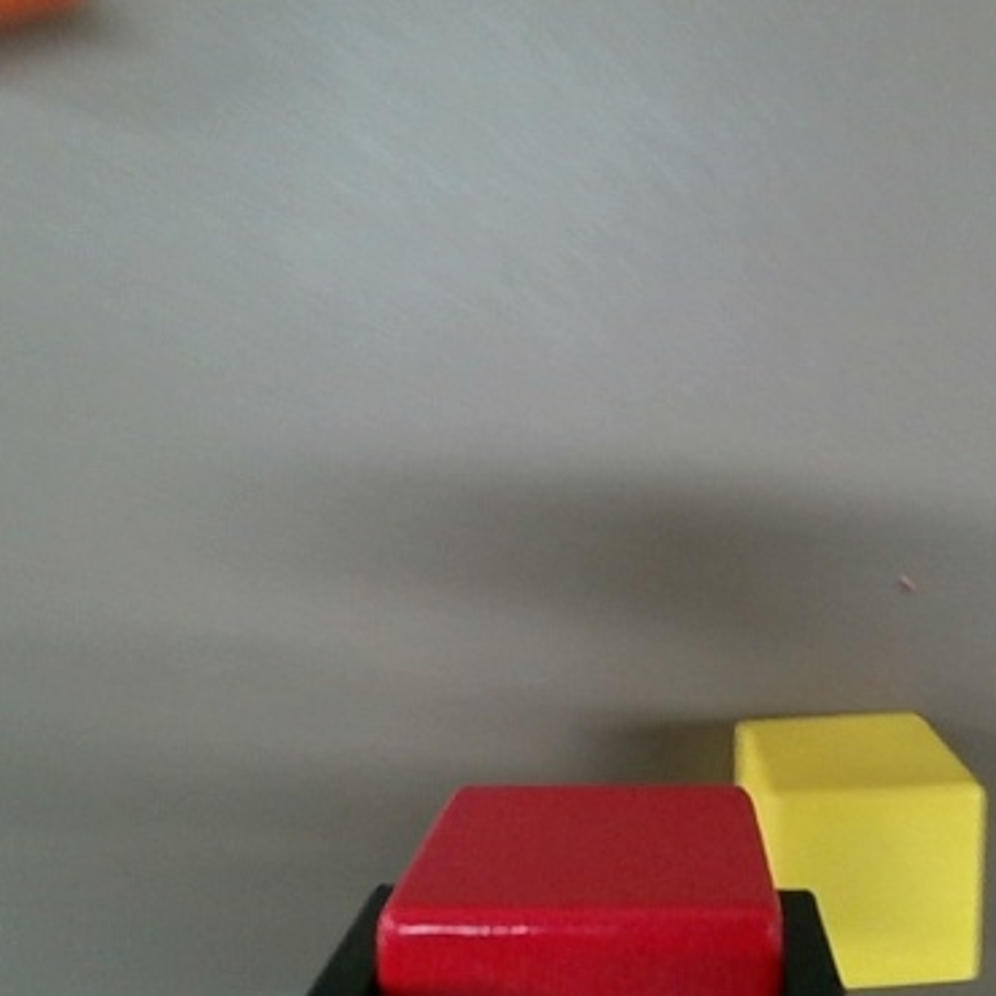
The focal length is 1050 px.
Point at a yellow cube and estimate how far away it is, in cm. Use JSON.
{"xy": [868, 806], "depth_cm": 22.2}
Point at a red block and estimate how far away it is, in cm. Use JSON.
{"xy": [580, 935], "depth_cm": 12.8}
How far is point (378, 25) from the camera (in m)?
0.227
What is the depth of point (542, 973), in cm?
12.8
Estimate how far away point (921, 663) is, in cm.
27.0
